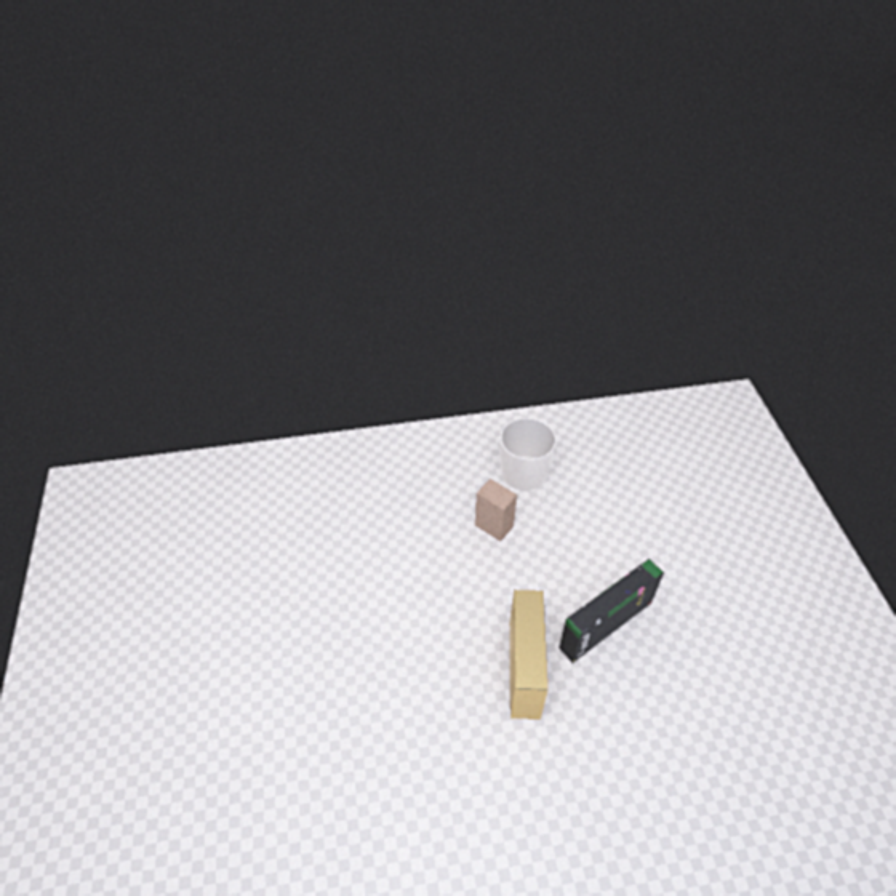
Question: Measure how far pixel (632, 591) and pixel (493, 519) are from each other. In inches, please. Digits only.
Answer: 6

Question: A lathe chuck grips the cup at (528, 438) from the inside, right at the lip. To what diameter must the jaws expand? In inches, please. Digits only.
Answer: 2

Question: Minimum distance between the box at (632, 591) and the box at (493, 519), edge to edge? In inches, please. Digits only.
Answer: 5

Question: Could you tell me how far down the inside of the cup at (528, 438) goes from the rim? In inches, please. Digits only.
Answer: 2

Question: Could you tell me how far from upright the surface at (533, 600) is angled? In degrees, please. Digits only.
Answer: 90

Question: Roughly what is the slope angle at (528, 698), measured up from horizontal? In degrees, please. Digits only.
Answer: 90

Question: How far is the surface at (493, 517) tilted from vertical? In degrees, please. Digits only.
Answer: 0

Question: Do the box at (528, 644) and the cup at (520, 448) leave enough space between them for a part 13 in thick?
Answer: no

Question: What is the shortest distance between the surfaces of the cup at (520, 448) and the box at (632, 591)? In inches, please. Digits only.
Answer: 6

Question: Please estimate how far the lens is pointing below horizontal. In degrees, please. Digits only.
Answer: 49

